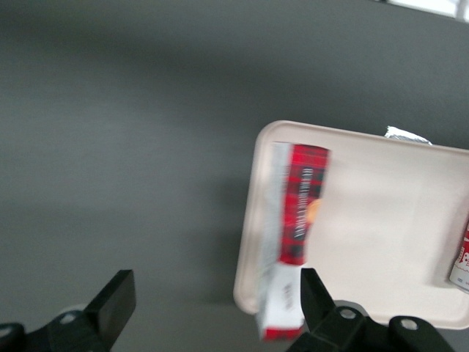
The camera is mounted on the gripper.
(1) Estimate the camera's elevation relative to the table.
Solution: It's 370 mm up.
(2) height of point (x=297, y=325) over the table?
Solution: Its height is 101 mm.
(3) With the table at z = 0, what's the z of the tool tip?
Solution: The drop is 214 mm.
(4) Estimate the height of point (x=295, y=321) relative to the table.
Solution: It's 101 mm up.
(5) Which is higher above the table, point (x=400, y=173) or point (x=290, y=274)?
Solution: It's point (x=290, y=274).
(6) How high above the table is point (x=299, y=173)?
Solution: It's 101 mm up.
